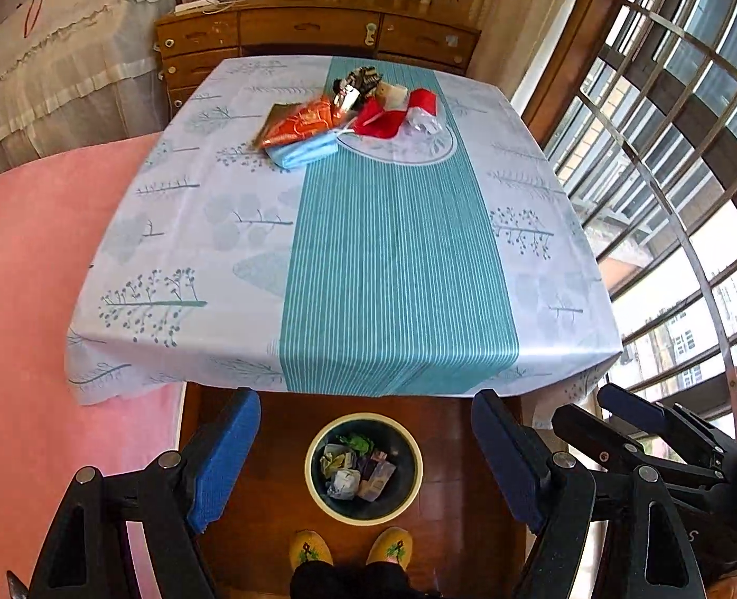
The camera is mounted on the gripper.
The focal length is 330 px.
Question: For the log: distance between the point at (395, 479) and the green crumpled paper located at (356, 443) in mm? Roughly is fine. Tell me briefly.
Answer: Roughly 135 mm.

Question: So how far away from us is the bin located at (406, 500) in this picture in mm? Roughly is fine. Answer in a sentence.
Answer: It's roughly 570 mm from the lens.

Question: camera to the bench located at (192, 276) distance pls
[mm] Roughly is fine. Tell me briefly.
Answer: Approximately 283 mm.

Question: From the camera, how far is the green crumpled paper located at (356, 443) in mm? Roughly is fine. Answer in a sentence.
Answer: It's roughly 760 mm from the lens.

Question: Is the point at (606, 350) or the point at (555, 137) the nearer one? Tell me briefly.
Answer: Going with the point at (606, 350).

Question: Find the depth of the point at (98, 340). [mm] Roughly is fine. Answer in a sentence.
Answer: It's about 242 mm away.

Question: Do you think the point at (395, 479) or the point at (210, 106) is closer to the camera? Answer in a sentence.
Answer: Pretty sure it's the point at (210, 106).

